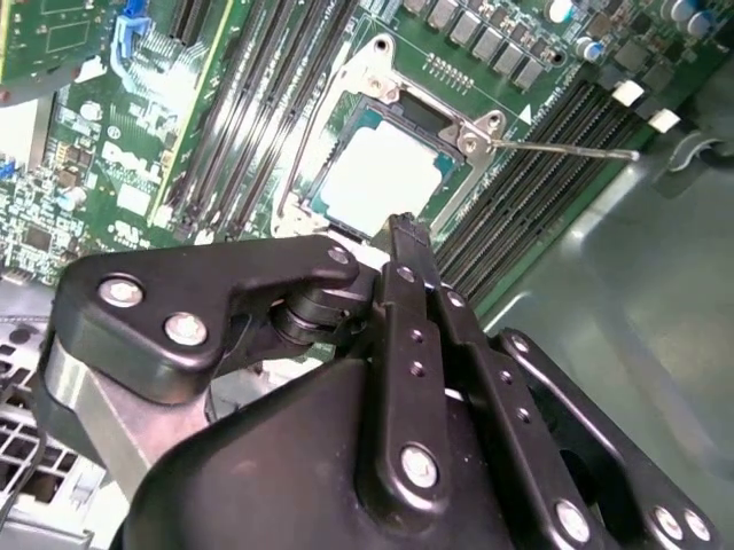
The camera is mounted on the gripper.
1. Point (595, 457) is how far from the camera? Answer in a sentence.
The camera is separated from point (595, 457) by 9.7 cm.
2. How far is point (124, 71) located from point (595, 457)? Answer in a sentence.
A string stretched from point (124, 71) to point (595, 457) would measure 19.3 cm.
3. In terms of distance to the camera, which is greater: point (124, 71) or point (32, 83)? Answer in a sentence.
In this photo, of point (124, 71) and point (32, 83), the more distant one is point (124, 71).
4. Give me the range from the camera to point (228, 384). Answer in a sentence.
Point (228, 384) appears at a camera distance of 29.8 cm.
